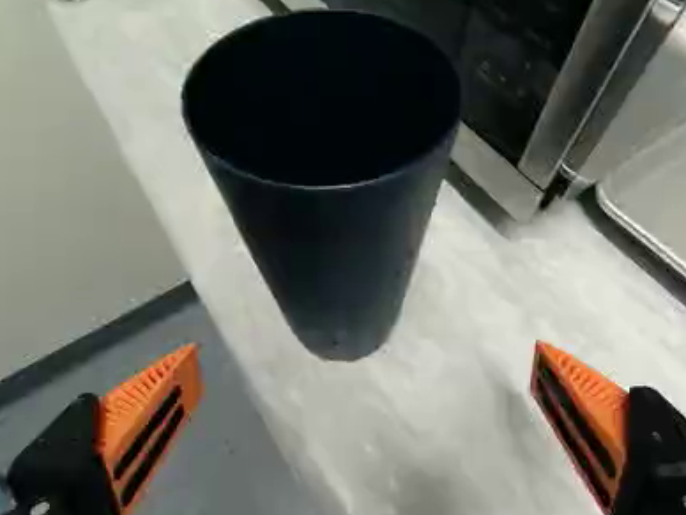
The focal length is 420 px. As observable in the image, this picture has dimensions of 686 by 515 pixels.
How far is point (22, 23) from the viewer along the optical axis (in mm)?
588

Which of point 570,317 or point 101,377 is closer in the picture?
point 570,317

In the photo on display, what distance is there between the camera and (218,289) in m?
0.283

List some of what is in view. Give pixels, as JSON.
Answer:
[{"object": "dark cup", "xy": [320, 188]}]

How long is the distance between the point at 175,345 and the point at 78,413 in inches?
38.68

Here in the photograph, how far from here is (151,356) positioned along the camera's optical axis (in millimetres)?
1033

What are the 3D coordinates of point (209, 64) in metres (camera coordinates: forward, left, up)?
(0.140, 0.044, 0.063)

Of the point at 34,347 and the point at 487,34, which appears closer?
the point at 487,34

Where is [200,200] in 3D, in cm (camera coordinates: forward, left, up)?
(32.2, 10.7, 4.2)

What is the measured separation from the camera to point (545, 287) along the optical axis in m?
0.271

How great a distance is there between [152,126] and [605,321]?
1.234 feet

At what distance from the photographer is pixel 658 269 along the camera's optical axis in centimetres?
27.2

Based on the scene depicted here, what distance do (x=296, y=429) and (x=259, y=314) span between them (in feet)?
0.247

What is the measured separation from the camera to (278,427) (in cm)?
23.7

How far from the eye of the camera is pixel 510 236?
0.958 ft

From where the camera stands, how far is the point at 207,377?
0.984 metres

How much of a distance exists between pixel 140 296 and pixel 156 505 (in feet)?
1.615

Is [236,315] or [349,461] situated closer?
[349,461]
